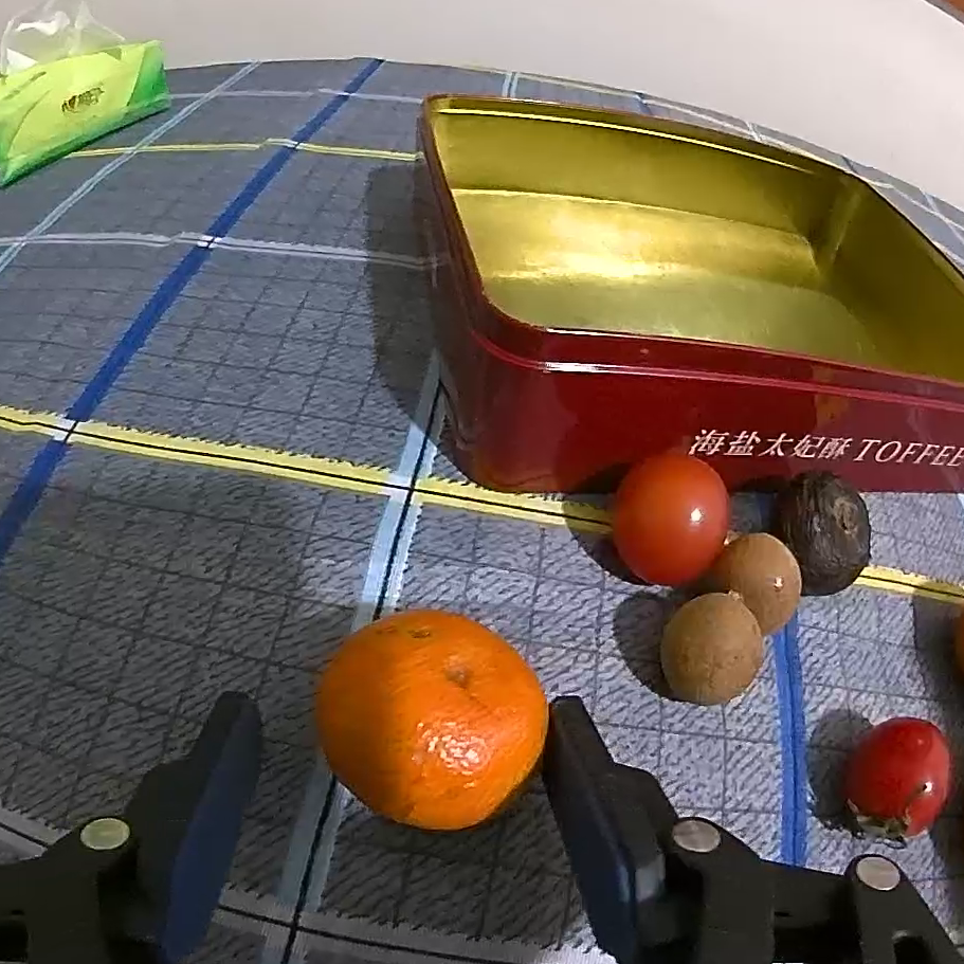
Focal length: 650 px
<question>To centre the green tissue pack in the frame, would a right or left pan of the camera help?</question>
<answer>left</answer>
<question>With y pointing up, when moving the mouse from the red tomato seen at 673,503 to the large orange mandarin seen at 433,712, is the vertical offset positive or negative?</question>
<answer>negative</answer>
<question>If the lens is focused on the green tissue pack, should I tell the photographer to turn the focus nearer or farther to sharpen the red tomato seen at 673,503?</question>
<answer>nearer</answer>
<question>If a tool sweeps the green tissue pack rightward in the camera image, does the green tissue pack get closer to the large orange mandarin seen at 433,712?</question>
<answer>yes</answer>
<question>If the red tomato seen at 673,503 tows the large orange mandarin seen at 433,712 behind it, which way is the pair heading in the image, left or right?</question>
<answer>right</answer>
